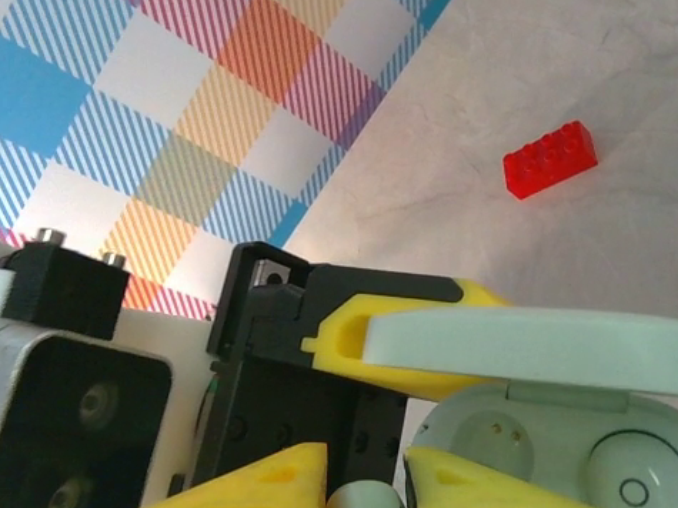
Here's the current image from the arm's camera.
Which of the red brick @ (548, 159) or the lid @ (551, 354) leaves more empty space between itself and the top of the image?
The lid.
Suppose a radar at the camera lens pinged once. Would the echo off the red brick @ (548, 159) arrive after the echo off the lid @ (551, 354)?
Yes.
